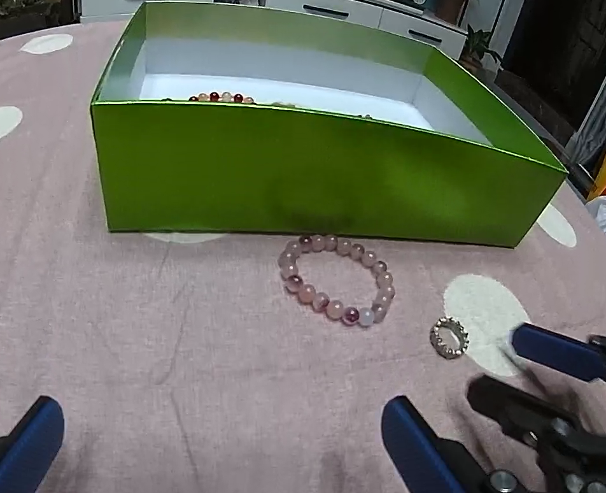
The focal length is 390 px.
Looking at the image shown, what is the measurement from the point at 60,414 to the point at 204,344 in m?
0.070

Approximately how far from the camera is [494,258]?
0.821ft

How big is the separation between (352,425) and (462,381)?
6.6 centimetres

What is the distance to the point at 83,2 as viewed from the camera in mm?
1292

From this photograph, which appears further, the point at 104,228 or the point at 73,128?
the point at 73,128

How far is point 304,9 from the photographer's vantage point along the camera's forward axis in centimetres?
165.4

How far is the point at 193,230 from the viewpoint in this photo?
0.640ft

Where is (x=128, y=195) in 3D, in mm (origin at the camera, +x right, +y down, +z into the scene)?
(-79, -25, 167)

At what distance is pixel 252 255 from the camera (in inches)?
7.63

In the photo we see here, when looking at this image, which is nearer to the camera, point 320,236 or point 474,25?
point 320,236

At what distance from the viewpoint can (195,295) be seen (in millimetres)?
169

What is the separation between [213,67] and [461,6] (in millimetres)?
2383

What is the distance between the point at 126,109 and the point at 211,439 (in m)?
0.131

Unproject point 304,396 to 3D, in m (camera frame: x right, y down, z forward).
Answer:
(0.002, 0.060, 0.150)

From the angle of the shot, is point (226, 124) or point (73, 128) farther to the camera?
point (73, 128)

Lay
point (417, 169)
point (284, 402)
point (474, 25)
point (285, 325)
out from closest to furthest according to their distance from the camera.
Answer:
point (284, 402) → point (285, 325) → point (417, 169) → point (474, 25)

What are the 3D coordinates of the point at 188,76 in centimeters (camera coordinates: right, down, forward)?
(-9.6, -15.5, 31.8)

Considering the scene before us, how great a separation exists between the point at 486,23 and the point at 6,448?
2.986 metres

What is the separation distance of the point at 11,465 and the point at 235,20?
0.340m

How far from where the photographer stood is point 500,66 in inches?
97.43

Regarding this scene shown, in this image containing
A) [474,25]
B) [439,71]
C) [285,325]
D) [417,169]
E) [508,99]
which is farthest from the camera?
[508,99]

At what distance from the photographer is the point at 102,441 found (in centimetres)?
11.4

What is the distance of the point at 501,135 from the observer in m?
0.276
